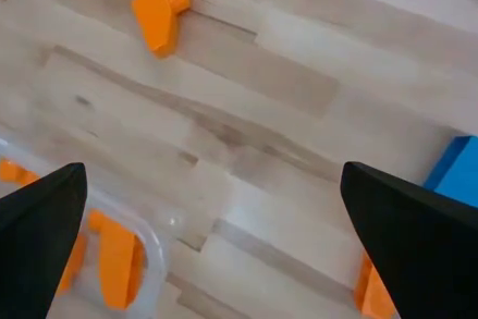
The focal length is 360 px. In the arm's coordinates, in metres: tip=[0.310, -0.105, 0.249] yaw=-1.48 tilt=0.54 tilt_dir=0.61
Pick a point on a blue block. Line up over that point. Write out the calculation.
Blue block: pixel (469, 173)
Where the gripper would land: (275, 164)
Gap right in the image ≈ 0.157 m
Gap up in the image ≈ -0.006 m
Image right, in the arm's axes = (cos(yaw), sin(yaw)) = (cos(-1.48), sin(-1.48)) = (0.091, -0.996)
Image up, in the arm's axes = (-sin(yaw), cos(yaw)) = (0.996, 0.091)
Move = gap right × image right + gap up × image up = 0.157 × (0.091, -0.996) + (-0.006) × (0.996, 0.091) = (0.008, -0.157) m
New position = tip + move = (0.310, -0.105) + (0.008, -0.157) = (0.318, -0.262) m
Distance to move = √(0.008² + (-0.157)²) = 0.157 m
Lined up before moving (within 0.02 m)? 0.157 ≥ 0.02, so no
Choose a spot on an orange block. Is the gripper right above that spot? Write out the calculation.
Orange block: pixel (160, 4)
Where the gripper would land: (275, 164)
Gap right in the image ≈ -0.110 m
Gap up in the image ≈ 0.166 m
Image right, in the arm's axes = (cos(yaw), sin(yaw)) = (cos(-1.48), sin(-1.48)) = (0.091, -0.996)
Image up, in the arm's axes = (-sin(yaw), cos(yaw)) = (0.996, 0.091)
Move = gap right × image right + gap up × image up = -0.110 × (0.091, -0.996) + 0.166 × (0.996, 0.091) = (0.155, 0.125) m
New position = tip + move = (0.310, -0.105) + (0.155, 0.125) = (0.465, 0.020) m
Distance to move = √(0.155² + 0.125²) = 0.199 m
Lined up (within 0.02 m)? 0.199 ≥ 0.02, so no
